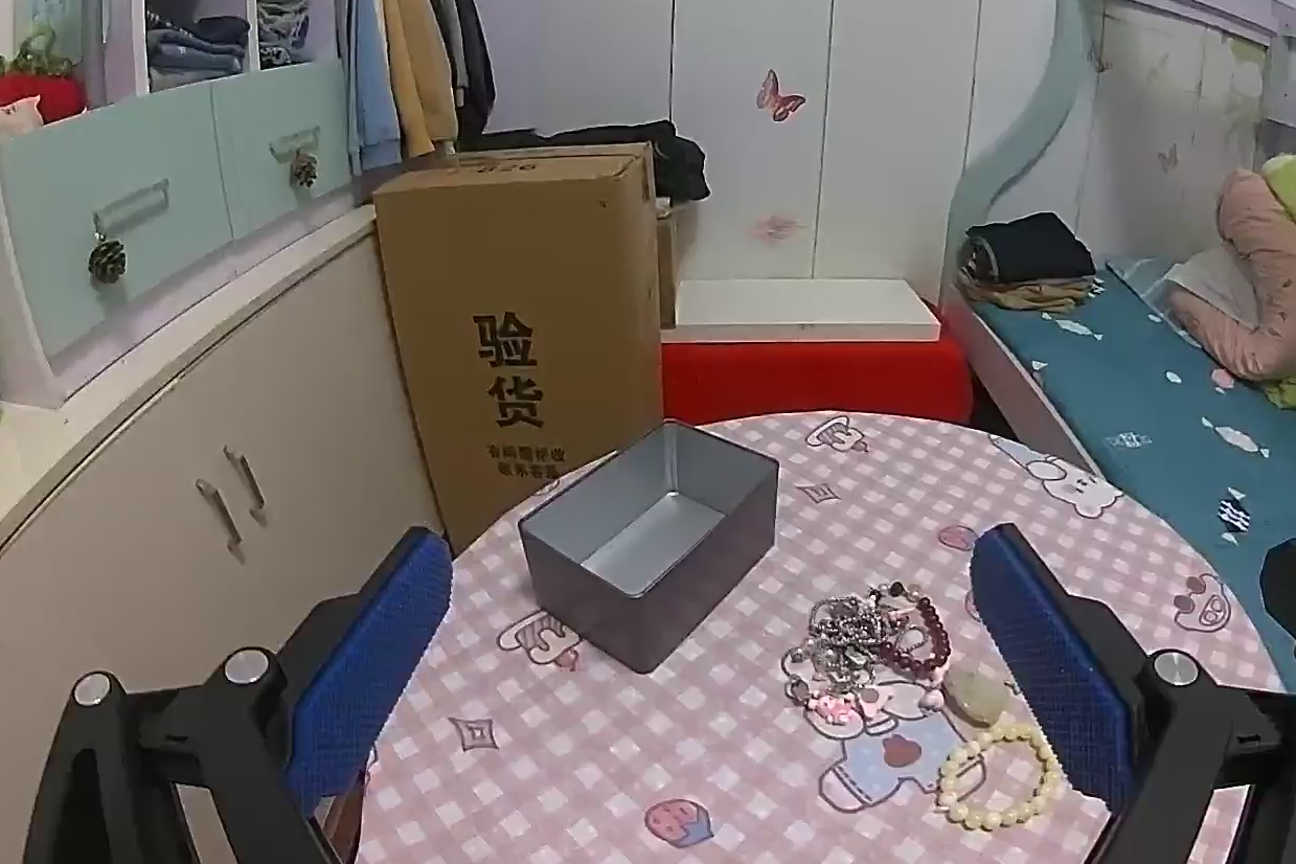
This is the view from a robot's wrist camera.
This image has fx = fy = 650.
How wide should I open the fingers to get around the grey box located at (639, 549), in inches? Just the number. 4.5
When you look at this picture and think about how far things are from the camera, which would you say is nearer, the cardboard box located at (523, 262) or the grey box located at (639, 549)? grey box
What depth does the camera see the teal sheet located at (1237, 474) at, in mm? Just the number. 881
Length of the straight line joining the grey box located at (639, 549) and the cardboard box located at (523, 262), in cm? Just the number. 68.0
